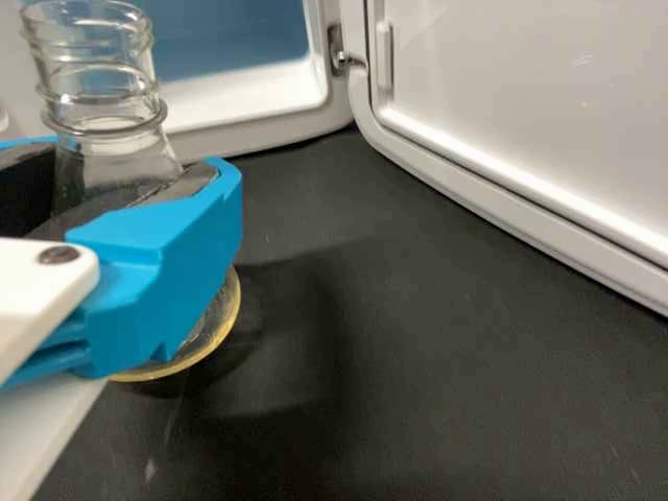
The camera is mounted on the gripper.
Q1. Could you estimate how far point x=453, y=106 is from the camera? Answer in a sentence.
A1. The camera sees point x=453, y=106 at a depth of 23.8 cm.

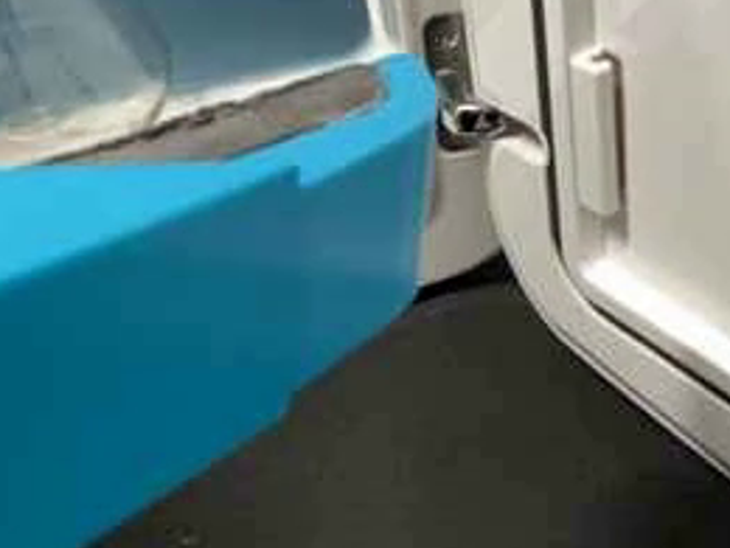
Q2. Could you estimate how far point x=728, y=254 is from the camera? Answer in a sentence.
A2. The camera sees point x=728, y=254 at a depth of 21.8 cm.

